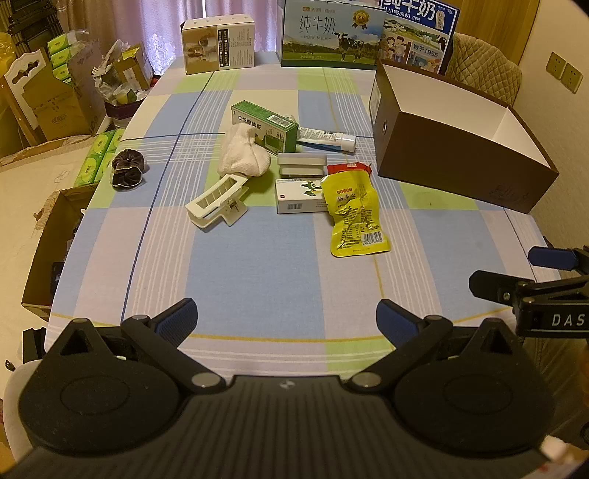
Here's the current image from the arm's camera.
(1) please estimate depth for the green box located at column 265, row 127
[A] 27.8 centimetres
[B] 56.0 centimetres
[C] 39.5 centimetres
[D] 19.6 centimetres
Solution: C
(2) I need the actual distance from the white clip located at column 217, row 200 to the toothpaste tube located at column 326, row 138, not the on-screen one.
[A] 48.1 centimetres
[B] 105.5 centimetres
[C] 21.9 centimetres
Solution: C
(3) which is nearer, the white carton located at column 218, row 44 or the white clip located at column 217, row 200
[A] the white carton
[B] the white clip
Solution: B
(4) Can you tell me which is farther away, the toothpaste tube located at column 326, row 138 or the yellow snack pouch located at column 355, row 216?
[A] the toothpaste tube
[B] the yellow snack pouch
Solution: A
(5) Say the depth of the dark scrunchie located at column 127, row 171.
[A] 22.7 centimetres
[B] 35.1 centimetres
Solution: B
